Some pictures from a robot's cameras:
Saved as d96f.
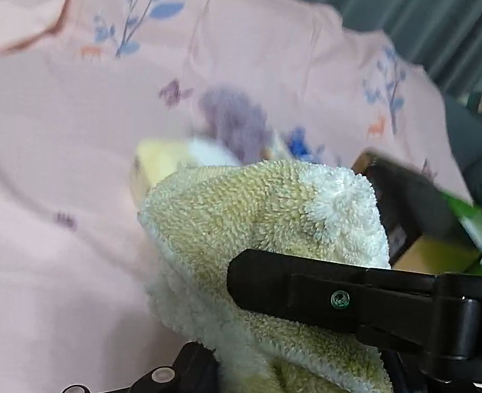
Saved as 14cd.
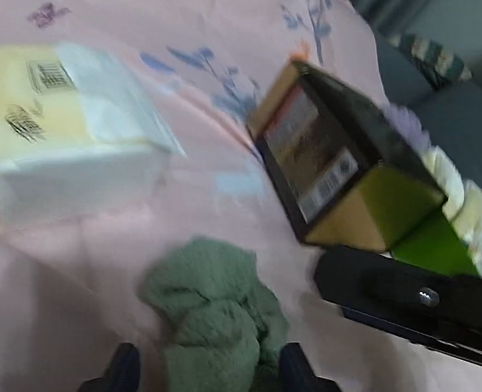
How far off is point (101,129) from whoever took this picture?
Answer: ~14.3 cm.
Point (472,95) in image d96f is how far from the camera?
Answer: ~96.2 cm.
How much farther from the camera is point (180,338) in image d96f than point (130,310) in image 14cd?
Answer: 5.6 cm.
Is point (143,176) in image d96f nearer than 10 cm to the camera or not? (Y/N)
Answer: N.
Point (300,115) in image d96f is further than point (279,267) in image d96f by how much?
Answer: ~50.8 cm.
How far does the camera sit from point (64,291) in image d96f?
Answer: ~19.0 cm.
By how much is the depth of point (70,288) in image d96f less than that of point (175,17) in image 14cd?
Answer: 28.1 cm.
